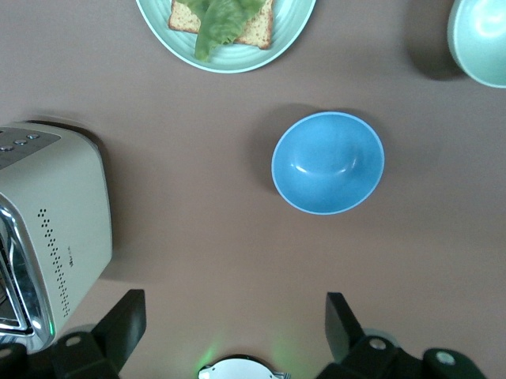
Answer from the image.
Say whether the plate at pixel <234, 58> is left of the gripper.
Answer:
Yep
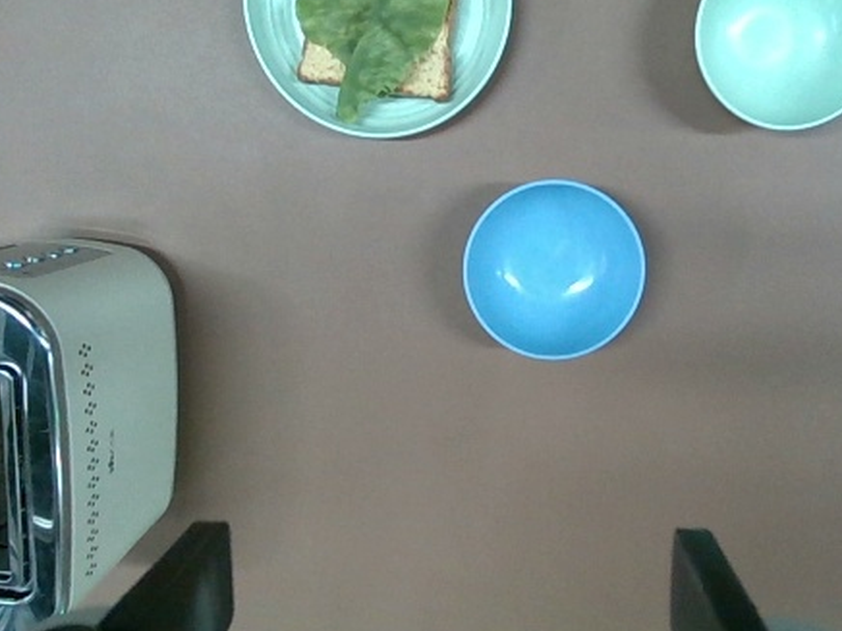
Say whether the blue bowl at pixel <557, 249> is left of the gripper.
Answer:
Nope
